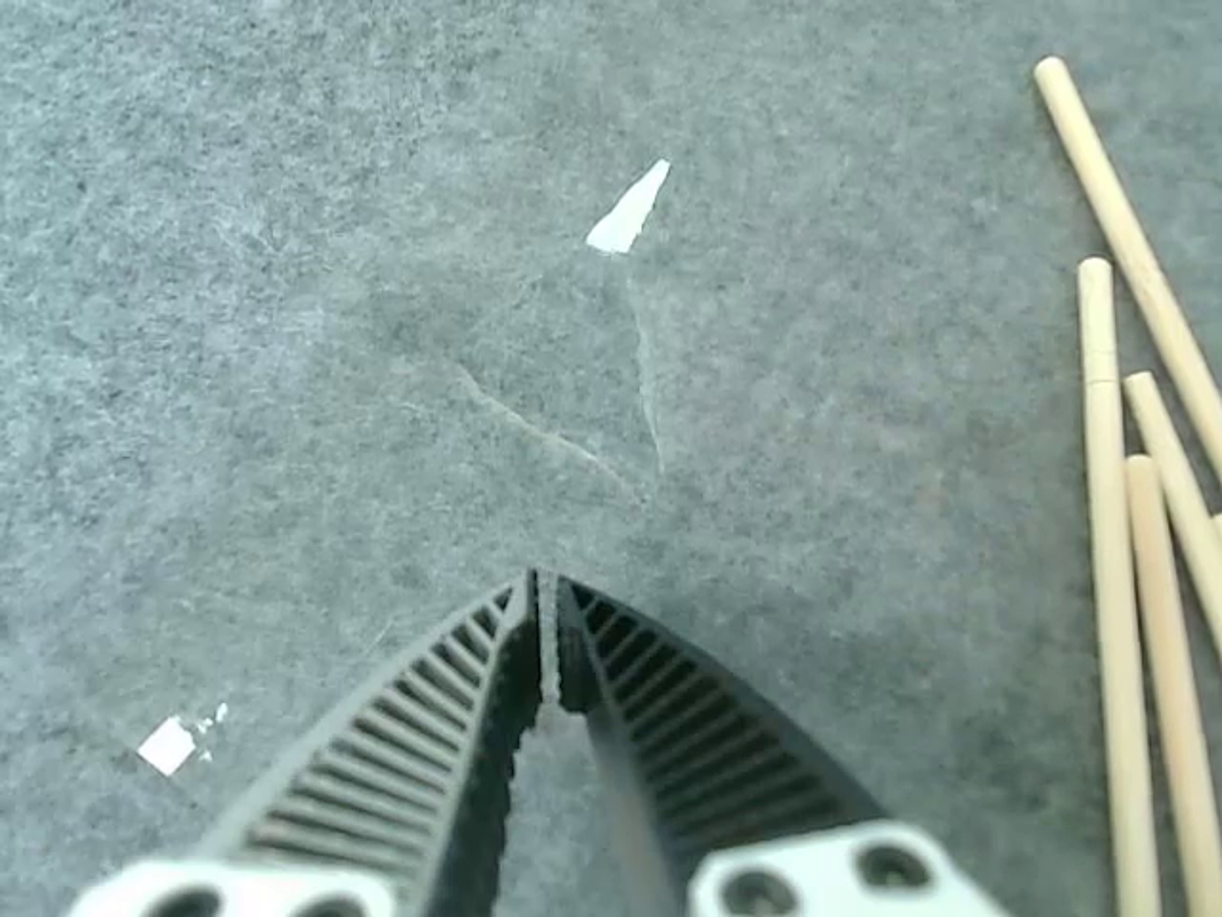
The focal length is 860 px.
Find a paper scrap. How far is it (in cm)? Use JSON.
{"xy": [631, 207], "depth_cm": 17.9}
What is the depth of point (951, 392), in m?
0.166
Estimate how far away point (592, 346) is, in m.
0.171
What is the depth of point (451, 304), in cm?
17.4
